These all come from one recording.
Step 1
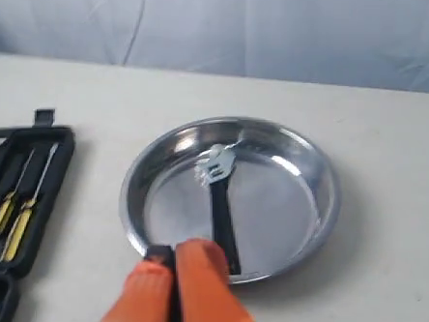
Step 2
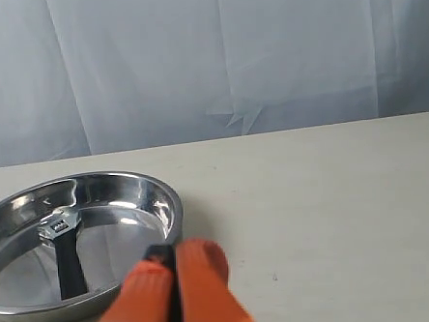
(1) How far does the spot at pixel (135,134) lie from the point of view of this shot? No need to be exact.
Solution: 0.78 m
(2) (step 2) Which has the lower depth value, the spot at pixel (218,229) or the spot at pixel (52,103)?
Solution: the spot at pixel (218,229)
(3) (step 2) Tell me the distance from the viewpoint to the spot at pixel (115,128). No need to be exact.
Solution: 0.78 m
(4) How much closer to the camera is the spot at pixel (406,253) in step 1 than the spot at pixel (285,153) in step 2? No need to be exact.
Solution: 0.15 m
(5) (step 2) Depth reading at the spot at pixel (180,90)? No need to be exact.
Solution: 0.74 m
